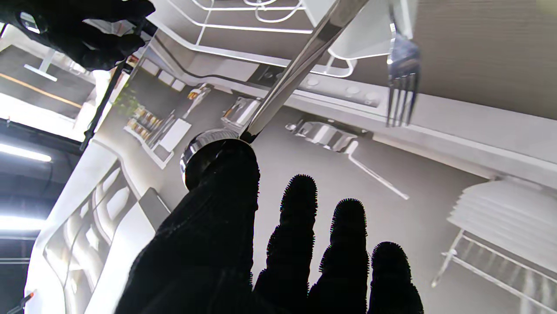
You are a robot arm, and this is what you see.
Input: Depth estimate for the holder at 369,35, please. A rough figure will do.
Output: Approx. 17 centimetres
